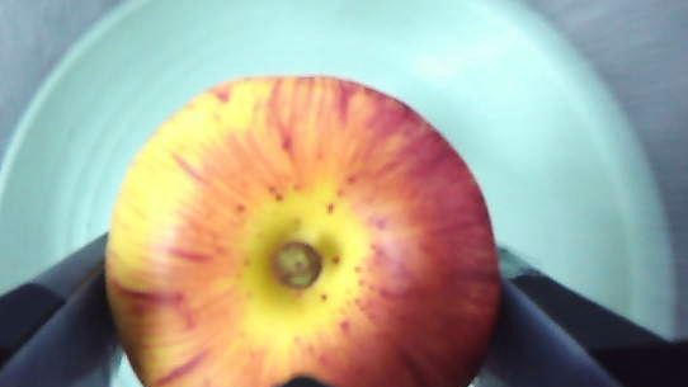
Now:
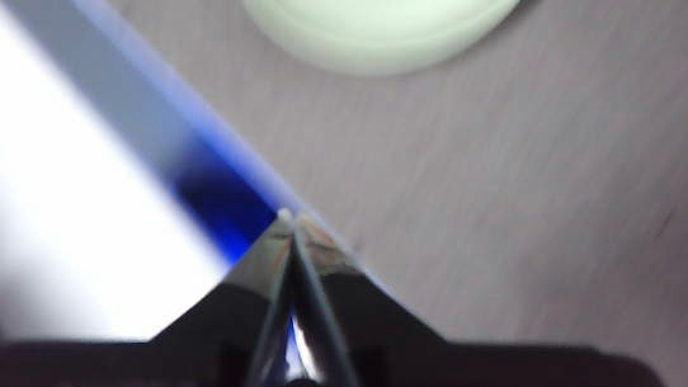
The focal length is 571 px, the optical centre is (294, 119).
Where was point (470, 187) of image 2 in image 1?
out of view
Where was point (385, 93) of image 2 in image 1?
out of view
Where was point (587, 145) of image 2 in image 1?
out of view
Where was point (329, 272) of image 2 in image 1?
on the gripper
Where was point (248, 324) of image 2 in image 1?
on the gripper
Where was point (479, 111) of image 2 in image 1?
out of view
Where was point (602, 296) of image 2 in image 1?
out of view
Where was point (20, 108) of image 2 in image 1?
out of view
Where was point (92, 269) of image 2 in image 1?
out of view
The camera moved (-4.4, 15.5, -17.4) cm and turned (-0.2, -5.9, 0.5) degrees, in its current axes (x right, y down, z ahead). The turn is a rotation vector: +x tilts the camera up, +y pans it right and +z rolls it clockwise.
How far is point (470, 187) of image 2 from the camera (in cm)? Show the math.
In image 1: out of view, so can't triangulate
Depth ≈ 33.1 cm
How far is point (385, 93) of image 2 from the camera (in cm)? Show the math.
In image 1: out of view, so can't triangulate
Depth ≈ 35.6 cm
